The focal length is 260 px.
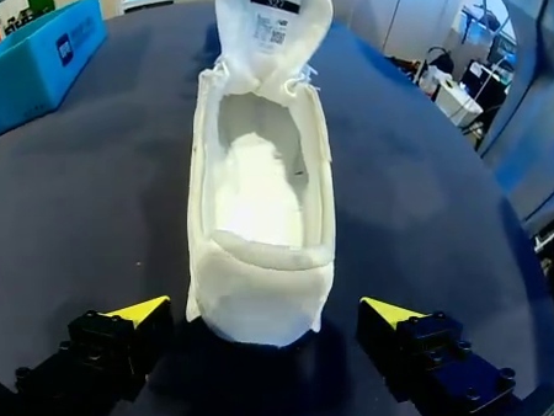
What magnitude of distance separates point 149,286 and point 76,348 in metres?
0.128

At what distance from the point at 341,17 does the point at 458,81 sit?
126.9 centimetres

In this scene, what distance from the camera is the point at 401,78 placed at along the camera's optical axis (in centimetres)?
42.0

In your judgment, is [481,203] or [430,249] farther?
[481,203]

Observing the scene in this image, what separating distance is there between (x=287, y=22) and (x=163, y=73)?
28.7 centimetres

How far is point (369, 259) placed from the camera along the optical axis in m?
0.206

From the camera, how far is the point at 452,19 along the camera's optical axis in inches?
65.33

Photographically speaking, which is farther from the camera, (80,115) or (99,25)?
(99,25)

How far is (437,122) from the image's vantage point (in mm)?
346

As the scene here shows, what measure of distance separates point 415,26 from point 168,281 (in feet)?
9.309

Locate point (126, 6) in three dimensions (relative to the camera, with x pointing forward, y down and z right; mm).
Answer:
(1040, -1248, -921)

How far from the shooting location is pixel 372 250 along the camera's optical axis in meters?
0.211

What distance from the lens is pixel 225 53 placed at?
0.515ft

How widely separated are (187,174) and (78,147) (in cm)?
16.2

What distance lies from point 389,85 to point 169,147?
1.225 ft

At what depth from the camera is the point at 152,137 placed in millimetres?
260

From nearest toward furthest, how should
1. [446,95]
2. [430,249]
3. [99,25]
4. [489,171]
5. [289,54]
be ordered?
[289,54], [430,249], [489,171], [99,25], [446,95]

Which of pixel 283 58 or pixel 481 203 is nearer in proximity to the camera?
pixel 283 58

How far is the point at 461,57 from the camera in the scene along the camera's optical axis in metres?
1.841

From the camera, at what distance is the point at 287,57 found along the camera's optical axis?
0.529ft

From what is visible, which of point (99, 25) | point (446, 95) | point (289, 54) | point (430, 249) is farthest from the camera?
point (446, 95)

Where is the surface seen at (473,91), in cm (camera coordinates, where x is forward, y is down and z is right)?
(172.0, -105.8, 183.5)

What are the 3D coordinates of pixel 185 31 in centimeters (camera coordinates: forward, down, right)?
(46.4, -40.0, -20.4)
